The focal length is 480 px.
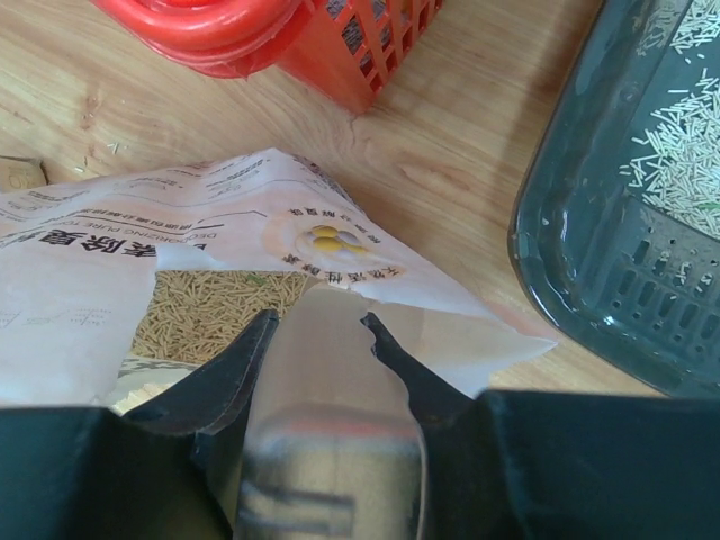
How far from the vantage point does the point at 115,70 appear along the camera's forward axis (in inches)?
13.57

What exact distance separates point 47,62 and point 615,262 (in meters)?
0.413

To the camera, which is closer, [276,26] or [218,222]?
[276,26]

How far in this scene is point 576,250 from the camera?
0.764ft

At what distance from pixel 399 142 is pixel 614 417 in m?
0.300

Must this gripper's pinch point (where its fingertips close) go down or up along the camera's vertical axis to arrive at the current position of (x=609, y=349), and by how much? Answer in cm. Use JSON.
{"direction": "down", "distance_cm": 2.1}

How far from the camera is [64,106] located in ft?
1.158

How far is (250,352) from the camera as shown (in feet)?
0.346

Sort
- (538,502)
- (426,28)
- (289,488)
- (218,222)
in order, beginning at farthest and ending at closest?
1. (426,28)
2. (218,222)
3. (289,488)
4. (538,502)

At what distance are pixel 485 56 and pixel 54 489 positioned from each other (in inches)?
13.07

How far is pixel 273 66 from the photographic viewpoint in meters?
0.329

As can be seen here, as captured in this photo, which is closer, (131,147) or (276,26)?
(276,26)

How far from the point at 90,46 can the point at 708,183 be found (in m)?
0.423

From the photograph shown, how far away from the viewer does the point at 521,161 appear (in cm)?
31.1

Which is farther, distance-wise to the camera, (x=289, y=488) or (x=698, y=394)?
(x=698, y=394)

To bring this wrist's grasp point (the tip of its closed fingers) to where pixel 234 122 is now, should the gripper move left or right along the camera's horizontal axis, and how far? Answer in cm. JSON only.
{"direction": "left", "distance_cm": 6.9}

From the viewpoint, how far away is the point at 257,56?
3.97 inches

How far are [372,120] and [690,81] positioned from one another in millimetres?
182

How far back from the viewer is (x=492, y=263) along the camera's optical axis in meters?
0.318

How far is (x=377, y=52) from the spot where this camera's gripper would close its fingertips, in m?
0.146

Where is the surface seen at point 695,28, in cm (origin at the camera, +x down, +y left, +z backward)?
(-13.6, -18.8, -28.8)

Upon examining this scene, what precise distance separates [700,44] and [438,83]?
14.4 cm

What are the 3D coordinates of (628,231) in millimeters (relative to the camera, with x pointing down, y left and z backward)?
(-18, -124, -236)

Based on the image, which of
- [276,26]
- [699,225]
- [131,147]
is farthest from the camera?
[131,147]

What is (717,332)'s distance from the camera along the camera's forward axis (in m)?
0.234

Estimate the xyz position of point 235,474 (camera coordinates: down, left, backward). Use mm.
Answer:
(30, 18, -69)

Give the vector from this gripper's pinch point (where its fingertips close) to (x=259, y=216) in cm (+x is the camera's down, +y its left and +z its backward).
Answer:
(-3.7, 1.7, -2.5)
